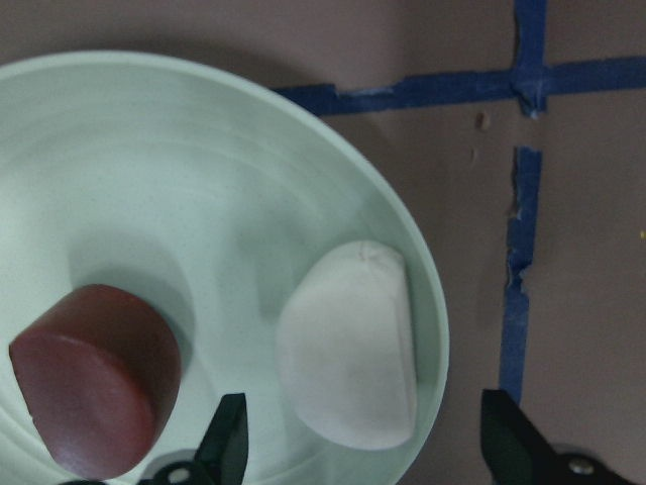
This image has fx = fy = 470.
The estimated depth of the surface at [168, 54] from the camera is fourteen centimetres.
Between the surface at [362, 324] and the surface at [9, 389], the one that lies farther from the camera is the surface at [9, 389].
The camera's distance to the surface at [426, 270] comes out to fourteen centimetres.
